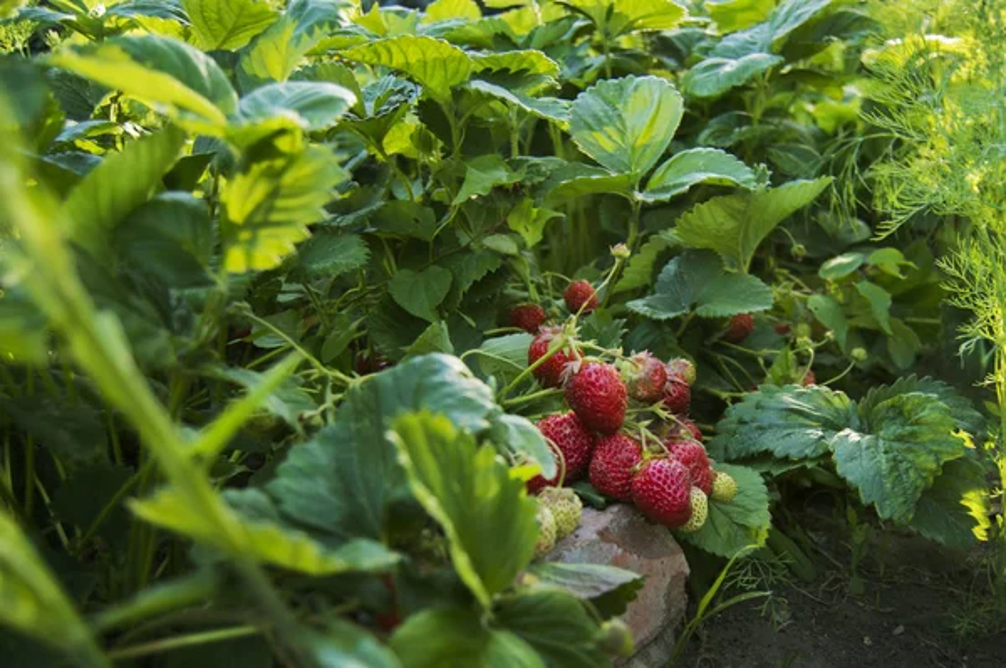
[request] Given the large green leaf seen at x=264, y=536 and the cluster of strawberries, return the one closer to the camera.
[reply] The large green leaf
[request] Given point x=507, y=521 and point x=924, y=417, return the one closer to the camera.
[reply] Point x=507, y=521
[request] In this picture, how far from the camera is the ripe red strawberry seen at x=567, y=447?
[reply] ~68.7 centimeters
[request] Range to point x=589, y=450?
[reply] ~69.5 centimeters
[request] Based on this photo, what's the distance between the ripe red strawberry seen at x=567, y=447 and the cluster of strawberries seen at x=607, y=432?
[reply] ~1.9 centimeters
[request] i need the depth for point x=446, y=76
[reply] ~71.0 centimeters
